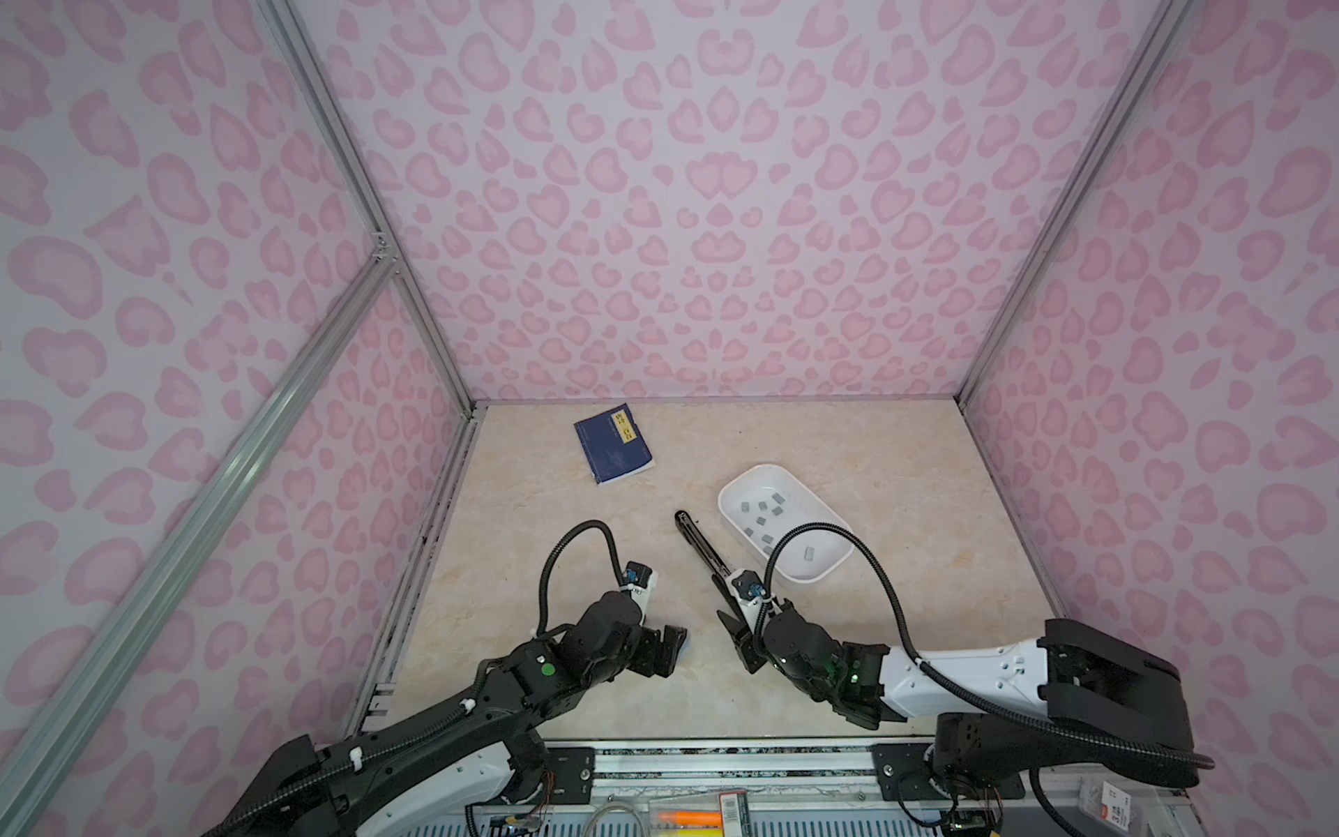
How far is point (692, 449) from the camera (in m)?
1.151
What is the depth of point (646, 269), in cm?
101.7
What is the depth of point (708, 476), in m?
1.099
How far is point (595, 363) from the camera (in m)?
1.183
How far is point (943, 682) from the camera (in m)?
0.528
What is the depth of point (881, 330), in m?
1.128
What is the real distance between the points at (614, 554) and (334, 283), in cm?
63.3
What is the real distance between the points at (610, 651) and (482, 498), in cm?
56.3
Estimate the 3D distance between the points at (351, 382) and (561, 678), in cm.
63.0
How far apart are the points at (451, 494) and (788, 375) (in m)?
0.788
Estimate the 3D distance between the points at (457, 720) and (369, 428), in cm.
61.7
